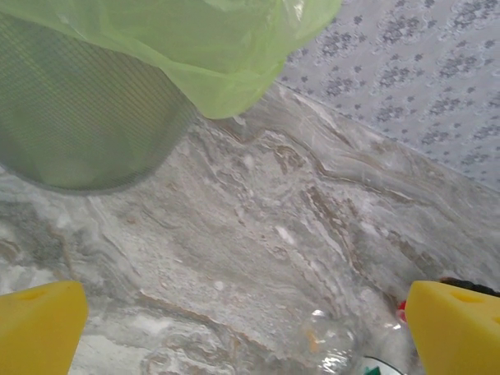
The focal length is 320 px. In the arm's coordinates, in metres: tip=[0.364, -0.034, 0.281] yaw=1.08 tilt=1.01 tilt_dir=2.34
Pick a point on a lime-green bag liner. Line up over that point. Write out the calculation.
Lime-green bag liner: at (221, 37)
Going straight down, the gripper lands at: (126, 334)
Offset right in the image: about -0.010 m (as if seen from straight overhead; perspective puts the point's pixel right of the landing spot)
Offset up in the image: about 0.109 m
Image right, in the arm's axes = (cos(yaw), sin(yaw)) = (cos(1.08), sin(1.08)) = (0.471, 0.882)
Image up, in the arm's axes = (-sin(yaw), cos(yaw)) = (-0.882, 0.471)
Move = offset right * image right + offset up * image up = -0.010 * (0.471, 0.882) + 0.109 * (-0.882, 0.471) = (-0.101, 0.043) m
Goal = tip + move = (0.364, -0.034) + (-0.101, 0.043) = (0.263, 0.009) m
Distance to move = sqrt((-0.101)^2 + 0.043^2) = 0.110 m
Lined up already (within 0.02 m)? 0.110 >= 0.02, so no
